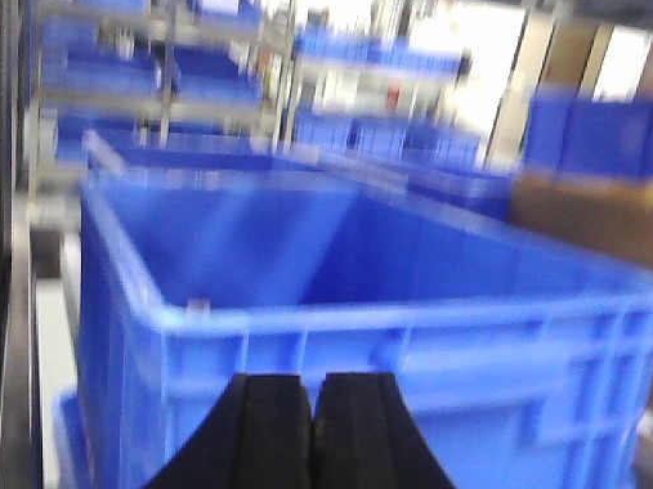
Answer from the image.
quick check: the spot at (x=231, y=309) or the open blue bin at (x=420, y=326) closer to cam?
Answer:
open blue bin at (x=420, y=326)
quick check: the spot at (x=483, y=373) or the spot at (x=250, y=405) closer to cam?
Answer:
spot at (x=250, y=405)
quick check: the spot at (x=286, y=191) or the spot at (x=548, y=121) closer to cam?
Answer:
spot at (x=286, y=191)
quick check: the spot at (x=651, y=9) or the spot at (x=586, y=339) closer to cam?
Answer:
spot at (x=586, y=339)
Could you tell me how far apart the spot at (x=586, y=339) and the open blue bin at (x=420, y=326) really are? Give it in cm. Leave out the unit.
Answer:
11.7
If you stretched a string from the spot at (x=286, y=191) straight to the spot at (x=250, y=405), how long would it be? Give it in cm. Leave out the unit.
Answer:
63.5
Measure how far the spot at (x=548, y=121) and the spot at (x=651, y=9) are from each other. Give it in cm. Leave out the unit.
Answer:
27.3
